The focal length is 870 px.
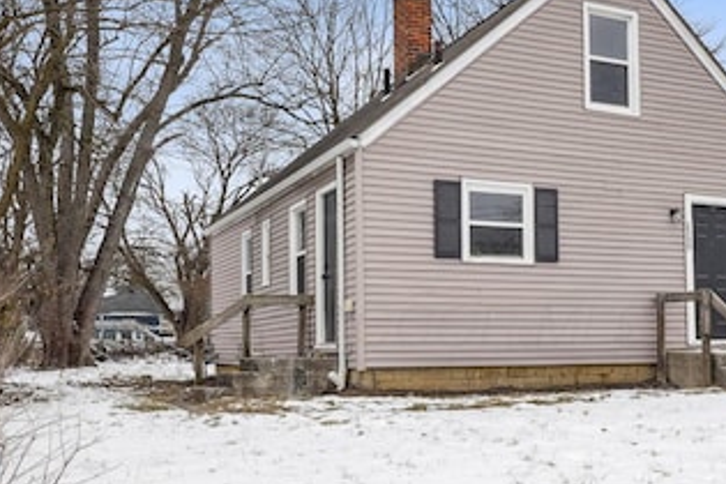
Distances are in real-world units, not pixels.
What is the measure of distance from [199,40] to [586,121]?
9.53 m

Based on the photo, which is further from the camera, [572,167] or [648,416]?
[572,167]

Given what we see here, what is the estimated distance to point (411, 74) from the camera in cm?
1514

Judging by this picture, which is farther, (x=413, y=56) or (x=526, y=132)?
(x=413, y=56)

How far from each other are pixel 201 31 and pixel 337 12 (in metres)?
13.0

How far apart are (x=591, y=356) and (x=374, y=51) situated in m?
20.8

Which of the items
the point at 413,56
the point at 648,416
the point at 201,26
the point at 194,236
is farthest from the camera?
the point at 194,236

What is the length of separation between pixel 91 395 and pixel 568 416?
25.1 feet

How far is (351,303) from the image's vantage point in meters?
11.6

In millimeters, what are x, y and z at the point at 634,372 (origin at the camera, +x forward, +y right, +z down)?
(12412, 4033, 1922)

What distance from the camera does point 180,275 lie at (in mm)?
40437

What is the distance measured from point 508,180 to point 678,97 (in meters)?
3.34

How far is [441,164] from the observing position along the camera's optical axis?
1193cm

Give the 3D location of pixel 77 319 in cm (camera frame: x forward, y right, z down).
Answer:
(2281, -697, 197)

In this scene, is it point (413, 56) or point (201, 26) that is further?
point (201, 26)

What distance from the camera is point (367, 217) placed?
1155 cm

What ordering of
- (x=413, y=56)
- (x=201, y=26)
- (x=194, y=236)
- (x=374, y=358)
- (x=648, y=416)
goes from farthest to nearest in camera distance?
(x=194, y=236) → (x=201, y=26) → (x=413, y=56) → (x=374, y=358) → (x=648, y=416)

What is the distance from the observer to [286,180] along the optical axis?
14997 millimetres

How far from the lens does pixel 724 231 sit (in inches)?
521

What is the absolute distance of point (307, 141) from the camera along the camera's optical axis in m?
32.8

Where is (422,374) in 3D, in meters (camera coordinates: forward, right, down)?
(11.56, 0.80, 1.77)

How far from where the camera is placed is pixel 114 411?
10.6 m

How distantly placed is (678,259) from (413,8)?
6.58 metres
